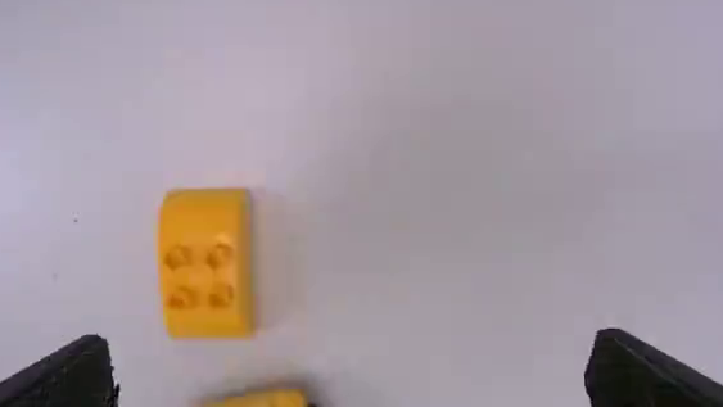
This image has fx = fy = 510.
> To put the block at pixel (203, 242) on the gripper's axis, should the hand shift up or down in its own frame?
down
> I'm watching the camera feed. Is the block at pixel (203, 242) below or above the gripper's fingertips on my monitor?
above
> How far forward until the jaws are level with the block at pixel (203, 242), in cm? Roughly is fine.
9 centimeters
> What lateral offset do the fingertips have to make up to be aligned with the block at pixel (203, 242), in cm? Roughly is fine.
5 centimeters left
